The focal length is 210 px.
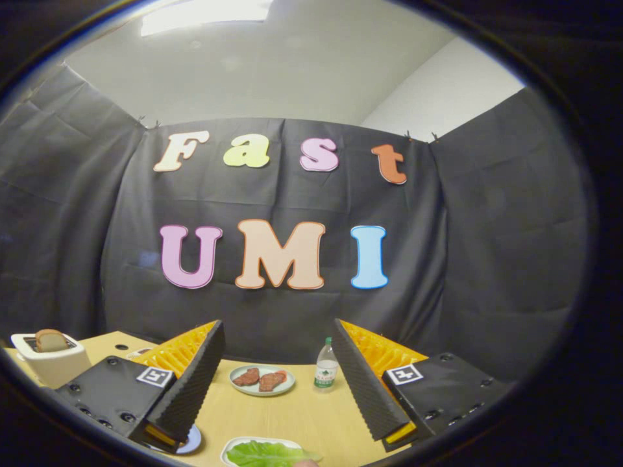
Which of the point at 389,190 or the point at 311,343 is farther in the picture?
the point at 389,190

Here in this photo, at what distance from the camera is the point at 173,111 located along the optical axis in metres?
1.75

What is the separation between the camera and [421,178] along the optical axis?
105.7 centimetres

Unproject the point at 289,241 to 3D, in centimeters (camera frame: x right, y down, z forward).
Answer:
(-9.2, 3.8, 87.3)

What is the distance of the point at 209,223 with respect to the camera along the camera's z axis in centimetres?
85.0

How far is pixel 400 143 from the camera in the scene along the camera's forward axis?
1.14m

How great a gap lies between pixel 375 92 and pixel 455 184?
198.3cm

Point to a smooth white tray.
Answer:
(234, 442)

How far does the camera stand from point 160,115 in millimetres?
1723

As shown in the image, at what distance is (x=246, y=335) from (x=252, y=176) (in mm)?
812

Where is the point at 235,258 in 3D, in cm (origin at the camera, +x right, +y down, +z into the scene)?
(-31.3, 11.8, 83.2)

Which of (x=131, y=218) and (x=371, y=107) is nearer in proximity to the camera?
(x=131, y=218)

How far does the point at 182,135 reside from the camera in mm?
948

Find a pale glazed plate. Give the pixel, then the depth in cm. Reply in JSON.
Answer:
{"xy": [261, 388], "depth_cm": 44.7}

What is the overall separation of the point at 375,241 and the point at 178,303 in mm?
931

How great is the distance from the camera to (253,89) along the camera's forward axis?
1.80 m

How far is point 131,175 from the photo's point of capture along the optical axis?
826mm

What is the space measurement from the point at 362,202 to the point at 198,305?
91.0 cm

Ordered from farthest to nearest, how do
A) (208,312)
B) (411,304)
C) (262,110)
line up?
(262,110) > (411,304) > (208,312)

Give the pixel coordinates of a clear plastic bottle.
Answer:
(325, 368)
